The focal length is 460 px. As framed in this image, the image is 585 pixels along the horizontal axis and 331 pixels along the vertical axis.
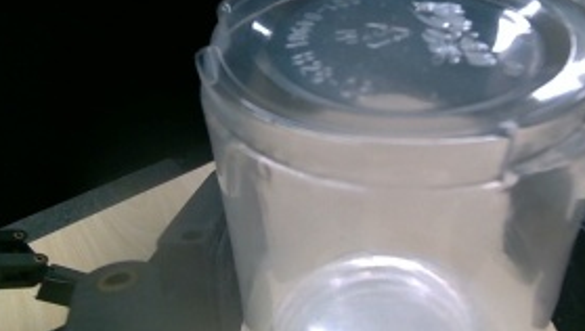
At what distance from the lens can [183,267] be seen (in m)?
0.074

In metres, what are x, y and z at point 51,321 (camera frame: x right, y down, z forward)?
(-0.182, 0.119, 0.370)

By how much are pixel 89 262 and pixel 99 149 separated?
2.099 feet

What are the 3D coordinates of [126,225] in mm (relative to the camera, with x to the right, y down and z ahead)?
(-156, 57, 456)

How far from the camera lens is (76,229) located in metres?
0.462

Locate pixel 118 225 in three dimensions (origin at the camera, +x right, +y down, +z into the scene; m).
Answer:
(-0.164, 0.057, 0.458)

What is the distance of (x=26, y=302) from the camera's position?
391mm

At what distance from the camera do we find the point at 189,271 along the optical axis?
0.244ft

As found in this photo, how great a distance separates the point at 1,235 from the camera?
0.955 feet

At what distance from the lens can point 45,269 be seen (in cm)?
28.5

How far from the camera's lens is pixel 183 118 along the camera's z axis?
1076 mm

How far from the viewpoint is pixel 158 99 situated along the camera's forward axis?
1.027 m

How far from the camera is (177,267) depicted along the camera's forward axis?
0.074 meters
